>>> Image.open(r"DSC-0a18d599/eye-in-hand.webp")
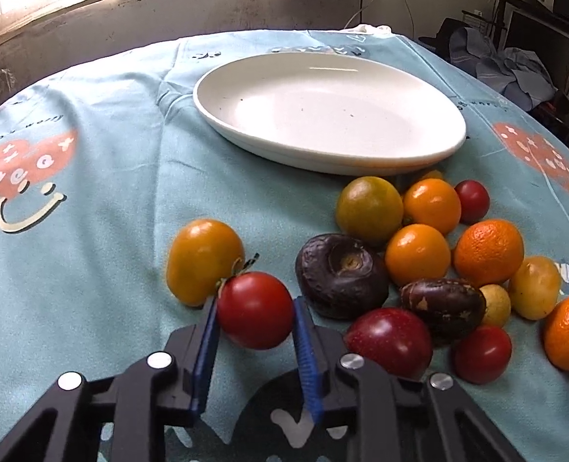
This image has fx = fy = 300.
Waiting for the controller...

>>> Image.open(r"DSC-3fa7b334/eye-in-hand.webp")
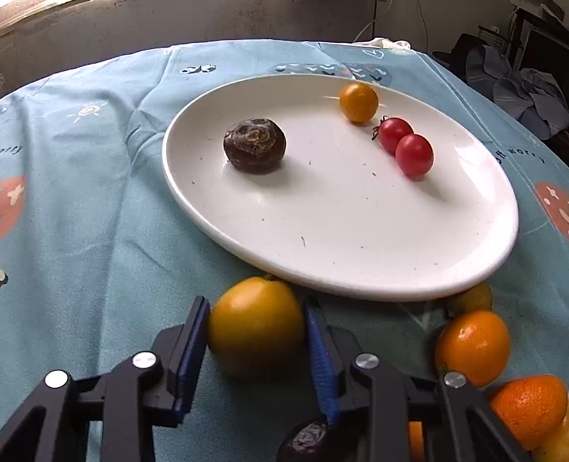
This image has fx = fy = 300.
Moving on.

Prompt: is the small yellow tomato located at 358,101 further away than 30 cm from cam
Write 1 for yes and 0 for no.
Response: 0

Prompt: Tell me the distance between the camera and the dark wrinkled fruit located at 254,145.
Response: The dark wrinkled fruit located at 254,145 sits 19.2 cm from the camera.

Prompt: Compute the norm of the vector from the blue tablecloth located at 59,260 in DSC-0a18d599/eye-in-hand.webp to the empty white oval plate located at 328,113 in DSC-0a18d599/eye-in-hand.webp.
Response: The vector from the blue tablecloth located at 59,260 in DSC-0a18d599/eye-in-hand.webp to the empty white oval plate located at 328,113 in DSC-0a18d599/eye-in-hand.webp has a length of 25.8 cm.

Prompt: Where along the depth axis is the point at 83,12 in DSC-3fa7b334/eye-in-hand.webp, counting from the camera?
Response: The depth of the point at 83,12 in DSC-3fa7b334/eye-in-hand.webp is 58.3 cm.

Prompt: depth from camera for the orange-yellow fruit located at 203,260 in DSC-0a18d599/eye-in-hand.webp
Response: The image puts the orange-yellow fruit located at 203,260 in DSC-0a18d599/eye-in-hand.webp at a depth of 12.9 cm.

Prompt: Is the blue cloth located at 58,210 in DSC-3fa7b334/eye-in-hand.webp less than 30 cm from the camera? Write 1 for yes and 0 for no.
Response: 1

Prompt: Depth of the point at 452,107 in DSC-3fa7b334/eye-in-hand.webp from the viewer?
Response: The camera is separated from the point at 452,107 in DSC-3fa7b334/eye-in-hand.webp by 31.3 cm.

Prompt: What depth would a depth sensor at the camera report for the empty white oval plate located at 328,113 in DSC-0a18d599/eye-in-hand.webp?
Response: The distance from the camera to the empty white oval plate located at 328,113 in DSC-0a18d599/eye-in-hand.webp is 27.3 cm.

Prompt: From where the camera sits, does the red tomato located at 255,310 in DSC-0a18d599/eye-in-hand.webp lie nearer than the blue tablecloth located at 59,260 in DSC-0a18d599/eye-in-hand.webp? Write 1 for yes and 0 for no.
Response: 1

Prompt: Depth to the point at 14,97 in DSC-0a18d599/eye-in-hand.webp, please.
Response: The point at 14,97 in DSC-0a18d599/eye-in-hand.webp is at a depth of 38.1 cm.

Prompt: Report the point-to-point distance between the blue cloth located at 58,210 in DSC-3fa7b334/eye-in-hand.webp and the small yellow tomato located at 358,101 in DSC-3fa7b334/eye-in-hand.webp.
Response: Measured in 3D, the distance from the blue cloth located at 58,210 in DSC-3fa7b334/eye-in-hand.webp to the small yellow tomato located at 358,101 in DSC-3fa7b334/eye-in-hand.webp is 25.8 cm.

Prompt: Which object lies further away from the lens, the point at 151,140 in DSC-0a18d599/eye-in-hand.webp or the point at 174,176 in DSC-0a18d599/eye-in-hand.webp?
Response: Of the point at 151,140 in DSC-0a18d599/eye-in-hand.webp and the point at 174,176 in DSC-0a18d599/eye-in-hand.webp, the one sitting further away is the point at 151,140 in DSC-0a18d599/eye-in-hand.webp.

